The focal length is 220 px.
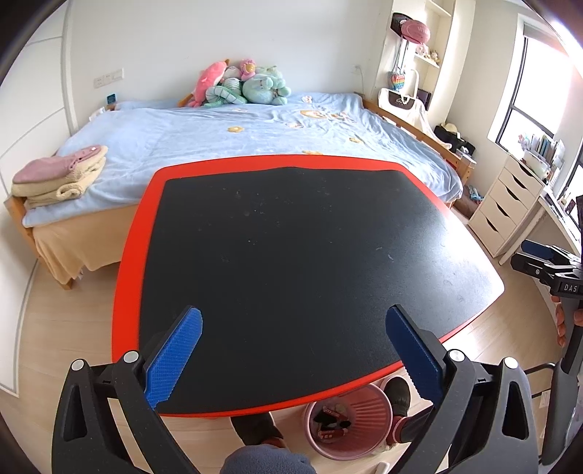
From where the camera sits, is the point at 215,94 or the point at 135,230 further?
the point at 215,94

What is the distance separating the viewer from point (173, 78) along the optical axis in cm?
102.3

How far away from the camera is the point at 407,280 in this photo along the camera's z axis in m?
0.327

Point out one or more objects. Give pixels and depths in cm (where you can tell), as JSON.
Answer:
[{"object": "pink bin", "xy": [359, 443]}, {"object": "black table mat", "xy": [292, 255], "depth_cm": 33.3}, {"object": "bed", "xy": [219, 146], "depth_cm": 69.3}]

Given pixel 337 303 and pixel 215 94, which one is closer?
pixel 337 303

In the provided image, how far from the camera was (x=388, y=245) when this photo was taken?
0.376 m

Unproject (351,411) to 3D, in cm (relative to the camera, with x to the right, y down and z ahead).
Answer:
(17.4, 49.7, 53.1)

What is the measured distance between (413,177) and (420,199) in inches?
5.00

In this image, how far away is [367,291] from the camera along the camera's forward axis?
0.306 meters

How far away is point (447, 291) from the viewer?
0.321 m

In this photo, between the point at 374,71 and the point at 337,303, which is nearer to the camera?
the point at 337,303

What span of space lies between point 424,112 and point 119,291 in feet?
7.091

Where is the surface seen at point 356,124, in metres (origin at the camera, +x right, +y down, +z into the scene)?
(0.358, -0.702, 1.116)

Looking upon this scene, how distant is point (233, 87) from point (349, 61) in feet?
3.012

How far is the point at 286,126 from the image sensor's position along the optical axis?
2.945 feet

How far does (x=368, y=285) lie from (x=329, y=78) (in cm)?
166.5

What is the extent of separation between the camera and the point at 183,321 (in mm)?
95

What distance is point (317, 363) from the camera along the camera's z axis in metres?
0.231
